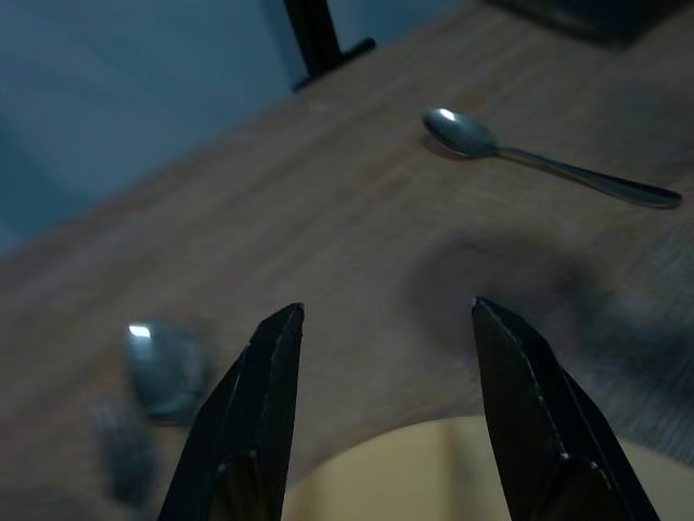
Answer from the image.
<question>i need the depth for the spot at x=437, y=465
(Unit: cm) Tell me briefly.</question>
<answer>The distance between the lens and the spot at x=437, y=465 is 15 cm.</answer>
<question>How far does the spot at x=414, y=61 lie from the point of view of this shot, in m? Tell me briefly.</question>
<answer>Relative to the camera, the spot at x=414, y=61 sits at a depth of 0.49 m.</answer>
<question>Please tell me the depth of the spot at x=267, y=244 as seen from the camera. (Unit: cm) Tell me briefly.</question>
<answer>Relative to the camera, the spot at x=267, y=244 sits at a depth of 31 cm.</answer>
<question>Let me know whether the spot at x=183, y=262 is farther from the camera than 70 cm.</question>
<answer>no</answer>
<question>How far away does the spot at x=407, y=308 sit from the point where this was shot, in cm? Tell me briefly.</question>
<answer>In this image, the depth of the spot at x=407, y=308 is roughly 23 cm.</answer>
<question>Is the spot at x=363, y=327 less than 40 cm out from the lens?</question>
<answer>yes</answer>
